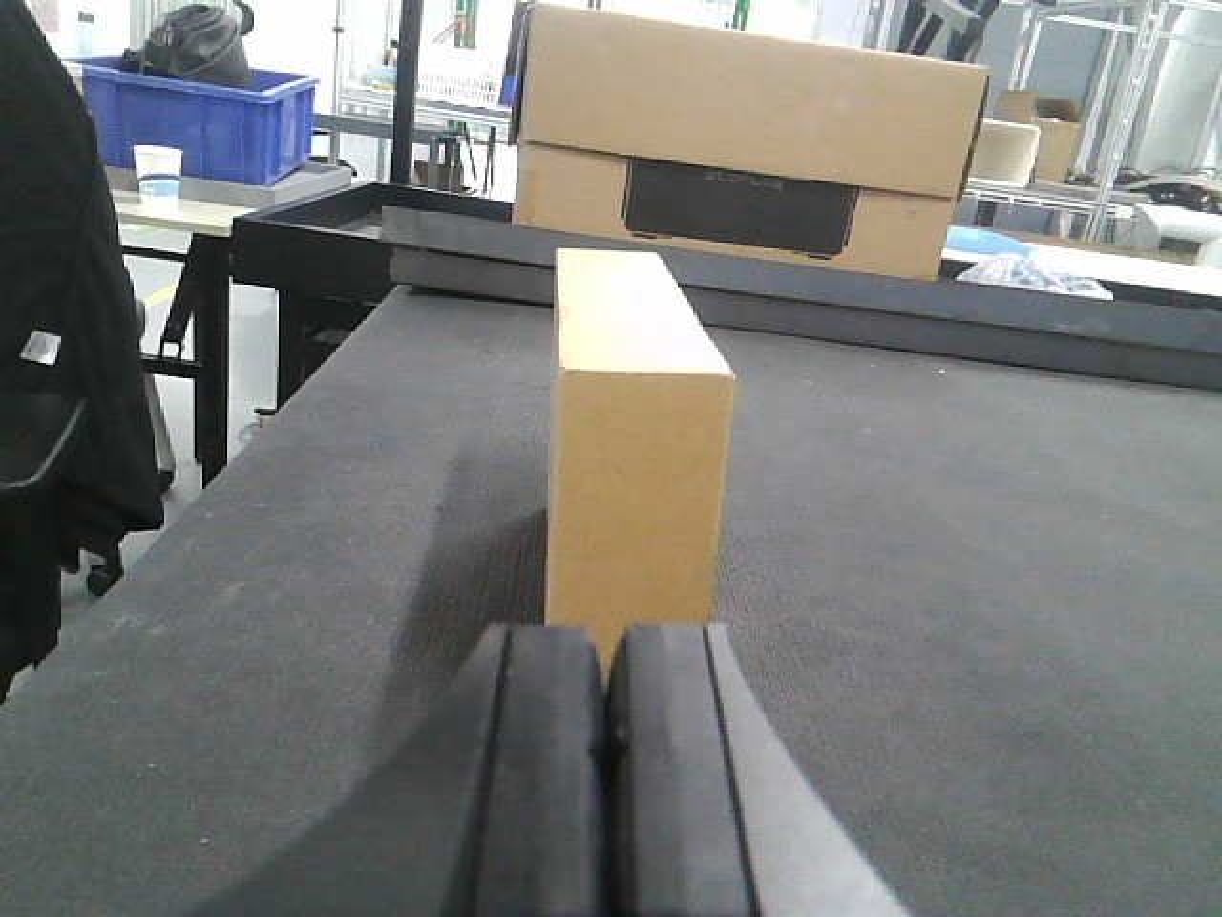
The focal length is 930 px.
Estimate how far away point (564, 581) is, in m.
0.308
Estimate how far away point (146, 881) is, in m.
0.275
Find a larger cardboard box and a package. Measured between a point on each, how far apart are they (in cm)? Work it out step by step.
Larger cardboard box: at (745, 144), depth ≈ 97.0 cm
Package: at (638, 447), depth ≈ 29.1 cm
Difference across the image ≈ 32.7 cm
Depth difference = 97.0 - 29.1 = 67.9 cm
Total distance = sqrt(difference across the image^2 + depth difference^2) = sqrt(32.7^2 + 67.9^2) = 75.4 cm
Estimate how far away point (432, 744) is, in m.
0.088
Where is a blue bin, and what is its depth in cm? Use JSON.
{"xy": [191, 121], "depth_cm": 157.5}
